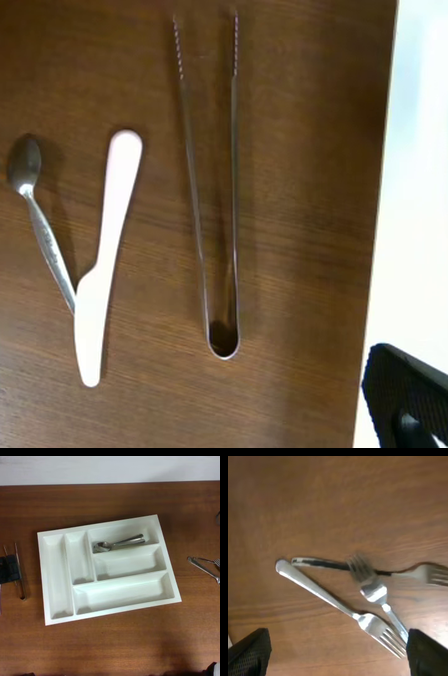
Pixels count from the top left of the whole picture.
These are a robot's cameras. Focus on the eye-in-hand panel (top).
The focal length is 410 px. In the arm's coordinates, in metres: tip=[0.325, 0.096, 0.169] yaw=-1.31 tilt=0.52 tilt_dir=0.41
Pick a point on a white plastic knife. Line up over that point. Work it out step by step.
White plastic knife: pixel (105, 254)
Going straight down, the gripper lands at: (197, 290)
Error right in the picture ≈ -0.063 m
Error up in the picture ≈ 0.024 m
Picture right, in the arm's axes = (cos(yaw), sin(yaw)) = (cos(-1.31), sin(-1.31)) = (0.258, -0.966)
Picture up, in the arm's axes = (-sin(yaw), cos(yaw)) = (0.966, 0.258)
Move = error right × picture right + error up × picture up = -0.063 × (0.258, -0.966) + 0.024 × (0.966, 0.258) = (0.007, 0.067) m
New position = tip + move = (0.325, 0.096) + (0.007, 0.067) = (0.332, 0.163) m
Length of the move = √(0.007² + 0.067²) = 0.067 m
Already lined up (within 0.02 m)? 0.067 ≥ 0.02, so no
